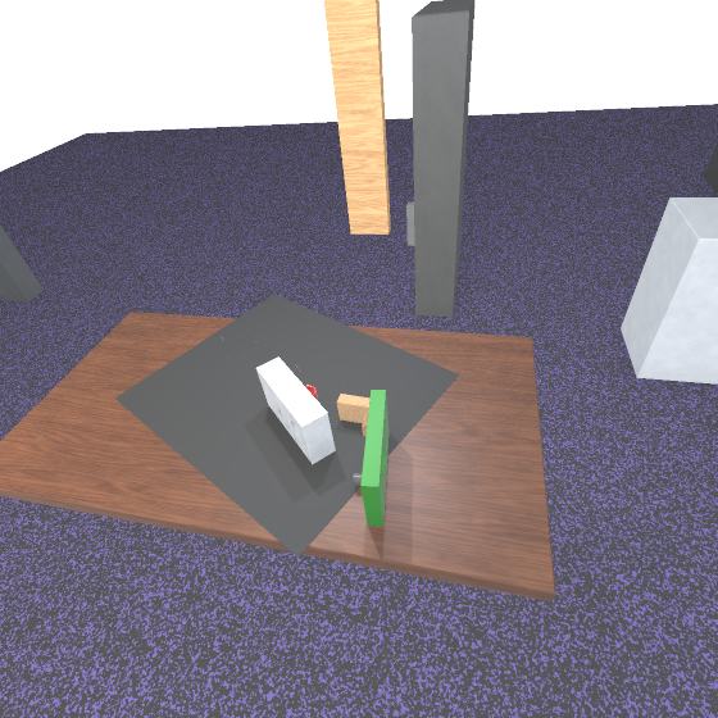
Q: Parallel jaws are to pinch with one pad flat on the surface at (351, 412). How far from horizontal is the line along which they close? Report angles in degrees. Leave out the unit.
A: 0
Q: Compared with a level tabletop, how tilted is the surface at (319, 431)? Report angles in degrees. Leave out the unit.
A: 90
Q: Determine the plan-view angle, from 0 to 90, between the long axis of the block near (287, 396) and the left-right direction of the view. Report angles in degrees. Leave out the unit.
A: 56
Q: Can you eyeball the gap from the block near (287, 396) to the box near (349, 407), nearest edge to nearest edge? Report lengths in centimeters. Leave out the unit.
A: 4.2
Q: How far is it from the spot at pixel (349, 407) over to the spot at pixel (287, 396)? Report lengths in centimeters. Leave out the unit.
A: 11.1
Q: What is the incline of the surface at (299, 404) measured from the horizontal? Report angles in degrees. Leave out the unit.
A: 0
